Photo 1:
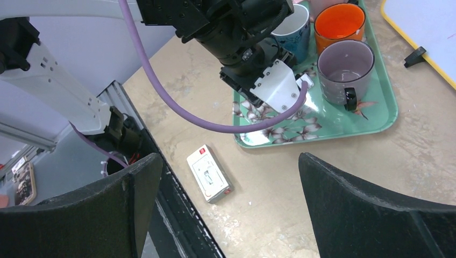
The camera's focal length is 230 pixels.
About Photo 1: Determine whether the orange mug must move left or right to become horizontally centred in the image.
left
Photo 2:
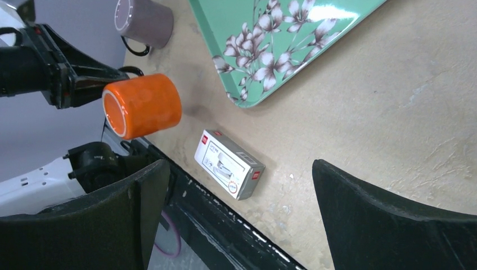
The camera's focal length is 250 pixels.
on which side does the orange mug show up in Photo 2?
left
